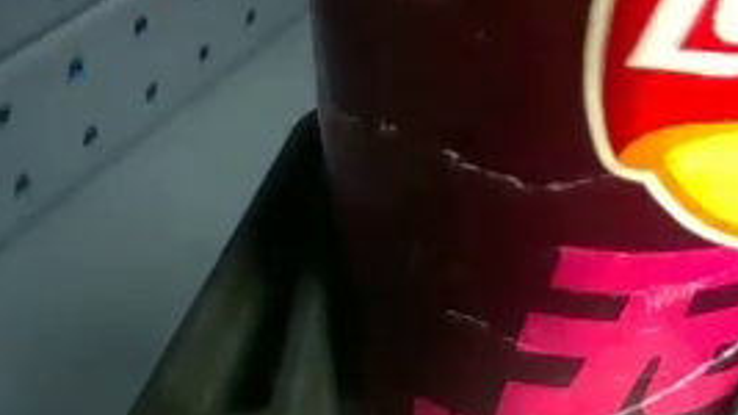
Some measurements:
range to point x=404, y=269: 81 mm
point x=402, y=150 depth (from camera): 73 mm
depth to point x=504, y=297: 76 mm
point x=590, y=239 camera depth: 70 mm
